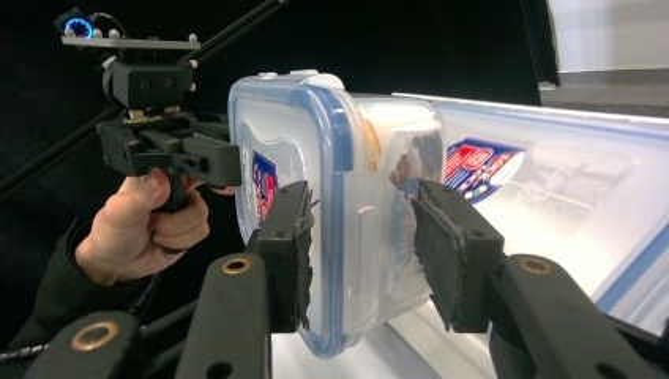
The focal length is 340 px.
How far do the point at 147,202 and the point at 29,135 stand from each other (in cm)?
97.2

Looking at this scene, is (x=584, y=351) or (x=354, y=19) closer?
(x=584, y=351)

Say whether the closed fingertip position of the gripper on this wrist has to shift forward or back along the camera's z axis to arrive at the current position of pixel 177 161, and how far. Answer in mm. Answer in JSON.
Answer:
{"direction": "forward", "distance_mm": 88}

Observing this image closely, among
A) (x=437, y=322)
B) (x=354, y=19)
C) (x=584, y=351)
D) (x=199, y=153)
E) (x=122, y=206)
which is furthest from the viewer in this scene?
(x=354, y=19)

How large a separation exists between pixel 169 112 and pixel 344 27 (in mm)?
1074

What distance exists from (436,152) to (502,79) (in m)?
1.44

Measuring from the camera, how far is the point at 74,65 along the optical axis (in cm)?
91.0

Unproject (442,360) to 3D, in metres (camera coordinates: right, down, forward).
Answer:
(0.120, 0.189, 0.376)

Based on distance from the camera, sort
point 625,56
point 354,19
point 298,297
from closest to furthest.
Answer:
point 298,297, point 354,19, point 625,56

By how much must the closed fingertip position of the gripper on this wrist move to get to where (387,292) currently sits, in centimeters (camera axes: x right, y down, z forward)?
(1.0, 3.1, 1.2)

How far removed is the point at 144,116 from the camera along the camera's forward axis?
0.807ft

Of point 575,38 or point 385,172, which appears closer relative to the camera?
point 385,172

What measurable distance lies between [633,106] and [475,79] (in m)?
0.61

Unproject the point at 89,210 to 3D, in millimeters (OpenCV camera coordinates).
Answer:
(-734, 65, 1021)

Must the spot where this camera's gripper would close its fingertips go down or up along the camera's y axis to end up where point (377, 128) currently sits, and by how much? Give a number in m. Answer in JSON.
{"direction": "up", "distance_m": 0.025}

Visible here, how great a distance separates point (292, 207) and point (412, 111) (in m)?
0.06

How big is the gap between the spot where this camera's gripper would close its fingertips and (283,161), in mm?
51

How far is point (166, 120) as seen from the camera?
0.24 meters

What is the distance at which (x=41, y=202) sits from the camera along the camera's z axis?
3.160ft

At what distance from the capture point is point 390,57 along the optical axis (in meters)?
1.31

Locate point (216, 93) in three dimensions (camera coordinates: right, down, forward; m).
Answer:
(-0.364, -0.296, 1.065)

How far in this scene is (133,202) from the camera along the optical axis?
23.7 cm

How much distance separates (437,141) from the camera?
4.89 inches

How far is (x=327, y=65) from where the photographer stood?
3.942 ft

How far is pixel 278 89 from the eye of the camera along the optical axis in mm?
141

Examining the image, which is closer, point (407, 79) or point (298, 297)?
point (298, 297)
